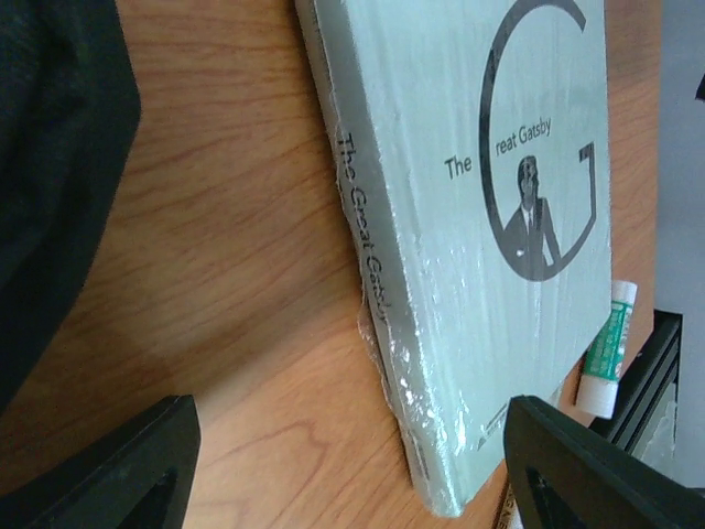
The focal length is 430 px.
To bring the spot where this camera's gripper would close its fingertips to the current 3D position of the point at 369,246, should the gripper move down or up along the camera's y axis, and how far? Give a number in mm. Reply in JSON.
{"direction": "up", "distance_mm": 40}

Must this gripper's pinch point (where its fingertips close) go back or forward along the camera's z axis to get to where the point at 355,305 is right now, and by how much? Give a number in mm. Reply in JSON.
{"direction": "forward", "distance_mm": 35}

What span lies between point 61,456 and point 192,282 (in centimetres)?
4.1

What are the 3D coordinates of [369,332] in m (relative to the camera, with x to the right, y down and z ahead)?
(0.007, 0.021, 0.135)

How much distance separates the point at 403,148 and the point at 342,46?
2.8cm

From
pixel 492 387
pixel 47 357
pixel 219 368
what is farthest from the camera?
pixel 492 387

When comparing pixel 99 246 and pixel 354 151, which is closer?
pixel 99 246

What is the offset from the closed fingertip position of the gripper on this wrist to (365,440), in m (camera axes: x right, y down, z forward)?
(0.005, 0.022, 0.045)

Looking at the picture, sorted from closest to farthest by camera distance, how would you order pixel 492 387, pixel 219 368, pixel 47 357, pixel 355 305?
pixel 47 357 → pixel 219 368 → pixel 355 305 → pixel 492 387

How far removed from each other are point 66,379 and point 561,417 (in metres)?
0.094

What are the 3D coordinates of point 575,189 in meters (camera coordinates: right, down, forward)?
(0.097, -0.033, 0.183)

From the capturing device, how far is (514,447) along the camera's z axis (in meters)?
0.087

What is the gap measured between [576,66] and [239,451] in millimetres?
185

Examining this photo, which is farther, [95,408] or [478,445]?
[478,445]

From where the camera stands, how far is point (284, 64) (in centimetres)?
10.5

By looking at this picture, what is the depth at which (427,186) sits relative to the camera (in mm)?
118

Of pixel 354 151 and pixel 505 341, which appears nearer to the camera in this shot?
pixel 354 151

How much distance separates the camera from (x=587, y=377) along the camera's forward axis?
0.797 ft

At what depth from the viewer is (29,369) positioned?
0.077m

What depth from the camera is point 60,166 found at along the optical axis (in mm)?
75

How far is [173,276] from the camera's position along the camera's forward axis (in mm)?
93

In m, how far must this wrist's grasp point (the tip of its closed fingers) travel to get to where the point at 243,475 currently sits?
0.037

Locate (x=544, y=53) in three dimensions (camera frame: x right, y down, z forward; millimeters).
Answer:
(70, -77, 153)

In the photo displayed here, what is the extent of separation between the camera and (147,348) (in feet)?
0.298

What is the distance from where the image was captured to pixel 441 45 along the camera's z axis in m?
0.115

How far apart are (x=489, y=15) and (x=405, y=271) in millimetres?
82
